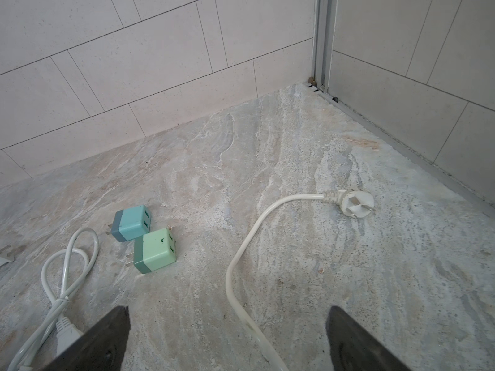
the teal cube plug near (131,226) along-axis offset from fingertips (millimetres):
183
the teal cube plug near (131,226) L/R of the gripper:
left
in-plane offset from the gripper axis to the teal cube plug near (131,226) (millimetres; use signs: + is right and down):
-124, 74
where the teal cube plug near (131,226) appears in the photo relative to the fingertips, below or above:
above
